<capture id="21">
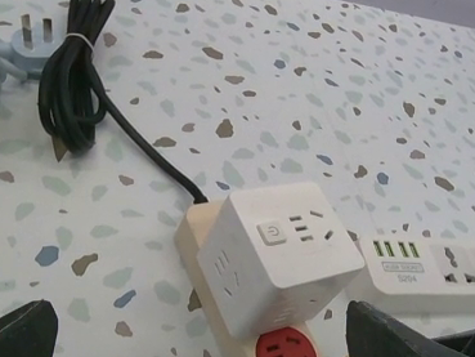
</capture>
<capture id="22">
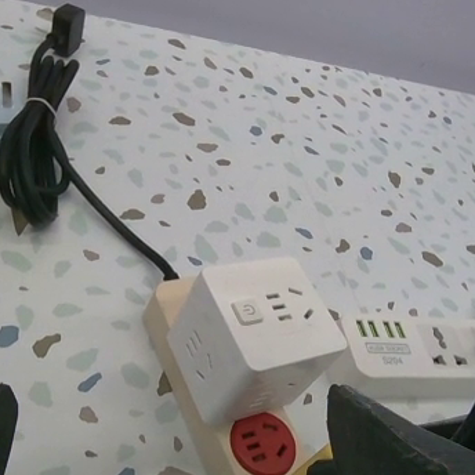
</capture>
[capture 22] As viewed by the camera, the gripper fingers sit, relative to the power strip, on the left.
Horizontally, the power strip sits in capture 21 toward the right.
